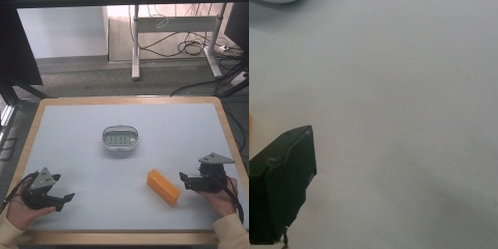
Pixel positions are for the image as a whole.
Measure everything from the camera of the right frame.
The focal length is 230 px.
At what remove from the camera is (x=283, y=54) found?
203mm

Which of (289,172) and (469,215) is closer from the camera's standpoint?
(289,172)

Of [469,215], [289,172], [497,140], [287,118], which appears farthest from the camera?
[287,118]

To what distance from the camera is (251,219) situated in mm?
66

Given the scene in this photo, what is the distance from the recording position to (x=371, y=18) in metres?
0.222

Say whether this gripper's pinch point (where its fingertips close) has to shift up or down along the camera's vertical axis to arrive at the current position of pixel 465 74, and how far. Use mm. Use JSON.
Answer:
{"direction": "up", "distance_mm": 47}

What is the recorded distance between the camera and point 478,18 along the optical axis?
0.211m

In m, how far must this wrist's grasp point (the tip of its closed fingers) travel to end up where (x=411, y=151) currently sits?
0.036

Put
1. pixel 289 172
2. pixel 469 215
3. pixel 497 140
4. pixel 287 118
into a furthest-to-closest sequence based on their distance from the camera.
pixel 287 118 → pixel 497 140 → pixel 469 215 → pixel 289 172

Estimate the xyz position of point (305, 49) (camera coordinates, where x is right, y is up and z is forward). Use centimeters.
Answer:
(-6.0, 6.7, 20.5)

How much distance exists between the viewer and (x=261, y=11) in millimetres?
240

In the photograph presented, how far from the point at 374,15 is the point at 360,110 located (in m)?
0.115

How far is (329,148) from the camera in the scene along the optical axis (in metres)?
0.151

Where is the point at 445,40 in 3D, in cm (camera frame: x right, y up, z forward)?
(6.5, 7.6, 19.8)

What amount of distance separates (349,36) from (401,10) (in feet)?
0.204

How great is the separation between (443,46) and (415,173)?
12.0 centimetres

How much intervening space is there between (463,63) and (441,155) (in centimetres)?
8.6

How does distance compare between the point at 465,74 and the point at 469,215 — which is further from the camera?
the point at 465,74

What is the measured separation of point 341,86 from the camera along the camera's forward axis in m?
0.178

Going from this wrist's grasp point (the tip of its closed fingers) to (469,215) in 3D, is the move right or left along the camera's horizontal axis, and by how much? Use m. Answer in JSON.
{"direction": "right", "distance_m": 0.037}

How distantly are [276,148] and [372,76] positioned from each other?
0.389 feet

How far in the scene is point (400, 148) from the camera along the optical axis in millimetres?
146

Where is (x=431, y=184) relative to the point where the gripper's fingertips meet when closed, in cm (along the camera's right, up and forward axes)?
(1.9, -2.9, 2.1)

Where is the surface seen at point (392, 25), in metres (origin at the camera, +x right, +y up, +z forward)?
(0.019, 0.095, 0.214)

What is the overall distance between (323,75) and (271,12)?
4.40 inches

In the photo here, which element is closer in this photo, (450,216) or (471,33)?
(450,216)

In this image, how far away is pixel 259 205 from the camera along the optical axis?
6.5 centimetres
